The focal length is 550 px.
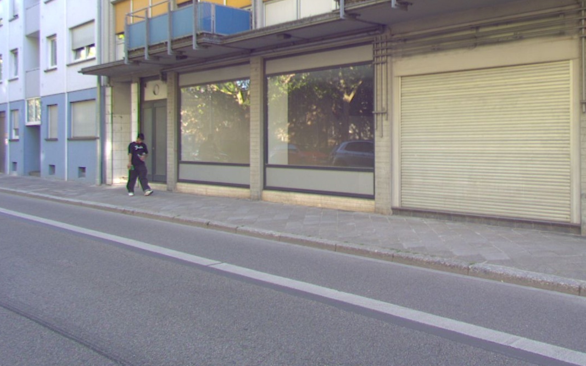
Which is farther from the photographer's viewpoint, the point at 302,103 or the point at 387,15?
the point at 302,103

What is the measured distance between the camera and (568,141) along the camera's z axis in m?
7.73

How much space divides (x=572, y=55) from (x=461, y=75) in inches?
75.1

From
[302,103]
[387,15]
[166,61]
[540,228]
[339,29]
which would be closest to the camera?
[540,228]

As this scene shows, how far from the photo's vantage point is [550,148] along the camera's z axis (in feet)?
26.2

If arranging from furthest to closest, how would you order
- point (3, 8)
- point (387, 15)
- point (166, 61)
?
point (3, 8) → point (166, 61) → point (387, 15)

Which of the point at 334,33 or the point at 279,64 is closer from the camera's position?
the point at 334,33

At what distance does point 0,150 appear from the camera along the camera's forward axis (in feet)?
98.6

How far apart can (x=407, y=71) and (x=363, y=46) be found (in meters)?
1.27

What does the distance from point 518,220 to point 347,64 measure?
4692mm

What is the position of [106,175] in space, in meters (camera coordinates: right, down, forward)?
(-6.22, -0.30, 19.64)

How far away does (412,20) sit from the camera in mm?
9652

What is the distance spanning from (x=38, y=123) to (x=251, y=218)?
57.2 ft

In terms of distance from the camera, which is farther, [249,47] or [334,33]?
[249,47]

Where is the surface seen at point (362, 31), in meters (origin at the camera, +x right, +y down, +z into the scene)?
(1.39, -2.93, 10.57)

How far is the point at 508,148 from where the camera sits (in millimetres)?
8529

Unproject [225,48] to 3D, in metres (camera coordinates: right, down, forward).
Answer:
(-1.55, -3.07, 12.91)

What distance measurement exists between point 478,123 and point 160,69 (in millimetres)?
10747

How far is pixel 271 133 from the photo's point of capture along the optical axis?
1338cm

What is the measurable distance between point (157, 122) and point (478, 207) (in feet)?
35.9

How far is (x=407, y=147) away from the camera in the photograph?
10.0 metres

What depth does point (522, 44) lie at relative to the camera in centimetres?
818

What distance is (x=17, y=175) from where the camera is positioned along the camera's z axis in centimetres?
2700
